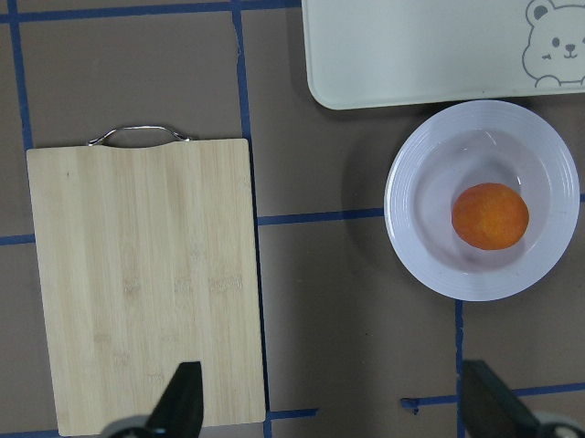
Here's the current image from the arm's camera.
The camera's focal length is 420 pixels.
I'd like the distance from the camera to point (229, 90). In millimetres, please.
476 millimetres

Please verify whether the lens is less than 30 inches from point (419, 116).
yes

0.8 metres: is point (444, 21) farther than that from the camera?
no

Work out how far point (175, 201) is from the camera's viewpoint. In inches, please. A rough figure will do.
19 inches

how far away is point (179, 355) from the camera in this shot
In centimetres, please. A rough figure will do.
49 centimetres

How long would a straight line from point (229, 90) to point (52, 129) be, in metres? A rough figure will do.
0.20 metres

